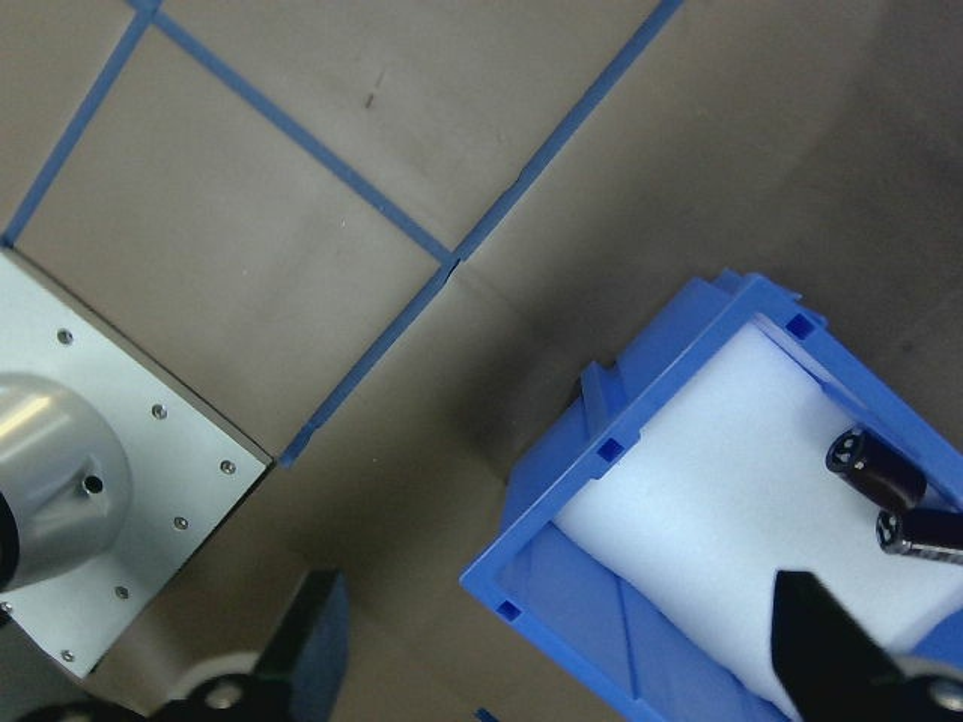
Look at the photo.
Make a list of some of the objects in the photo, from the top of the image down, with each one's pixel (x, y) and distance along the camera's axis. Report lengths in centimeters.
1. black cylindrical object: [874, 470]; 38.6 cm
2. black cylindrical object: [932, 534]; 39.7 cm
3. blue plastic bin: [565, 602]; 37.6 cm

